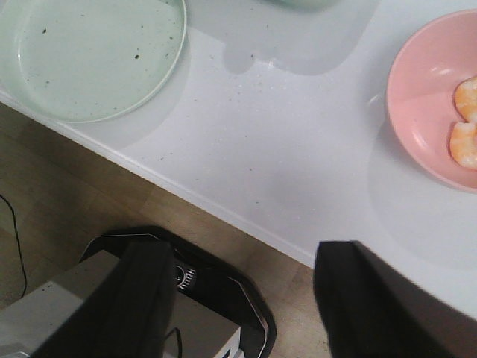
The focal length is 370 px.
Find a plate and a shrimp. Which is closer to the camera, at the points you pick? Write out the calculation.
Plate: at (85, 60), depth ~ 35.4 cm
Shrimp: at (466, 91), depth ~ 29.9 cm
Depths: 29.9 < 35.4
Answer: shrimp
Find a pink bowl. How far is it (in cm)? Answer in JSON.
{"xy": [437, 57], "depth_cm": 29.2}
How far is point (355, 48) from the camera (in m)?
0.333
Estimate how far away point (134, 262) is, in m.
0.100
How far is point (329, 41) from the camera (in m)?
0.336
